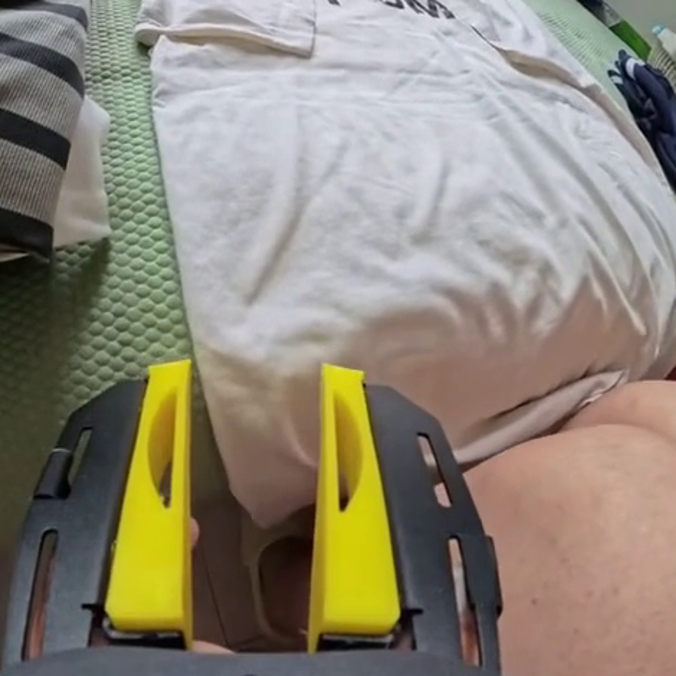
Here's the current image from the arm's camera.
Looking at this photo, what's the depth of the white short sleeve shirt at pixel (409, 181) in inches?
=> 11.4 inches
